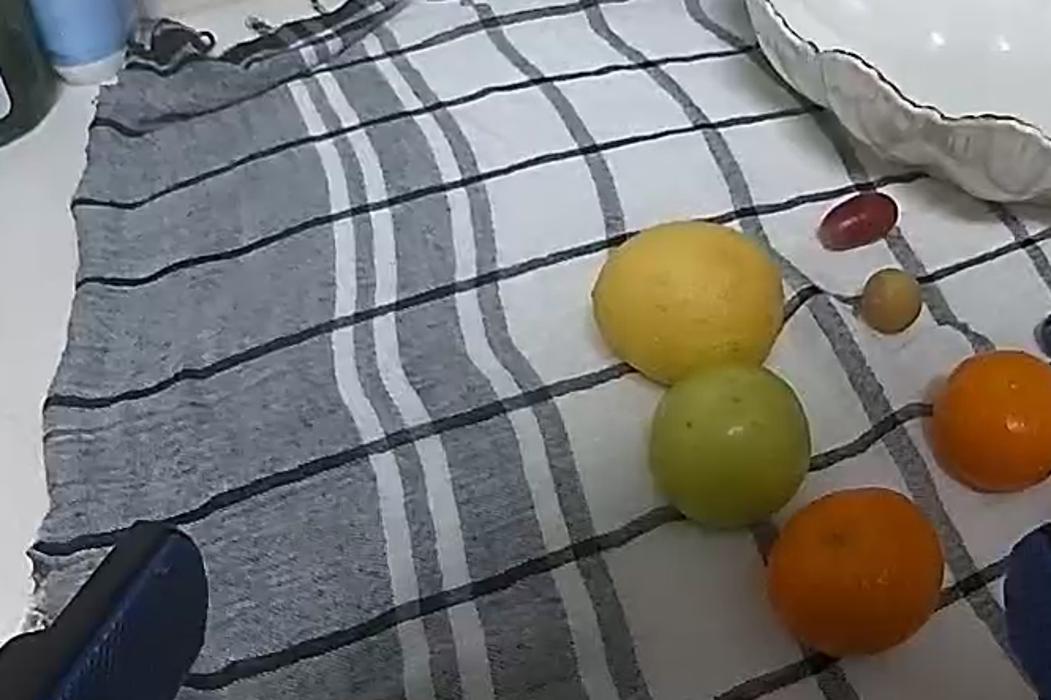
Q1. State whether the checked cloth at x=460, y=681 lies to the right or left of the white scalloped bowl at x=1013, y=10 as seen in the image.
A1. left

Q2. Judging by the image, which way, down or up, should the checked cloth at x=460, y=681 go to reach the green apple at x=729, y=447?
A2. up

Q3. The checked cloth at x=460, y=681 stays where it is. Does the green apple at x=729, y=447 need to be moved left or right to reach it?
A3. left

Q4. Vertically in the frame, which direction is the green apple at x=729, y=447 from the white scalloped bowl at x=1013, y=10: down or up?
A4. down

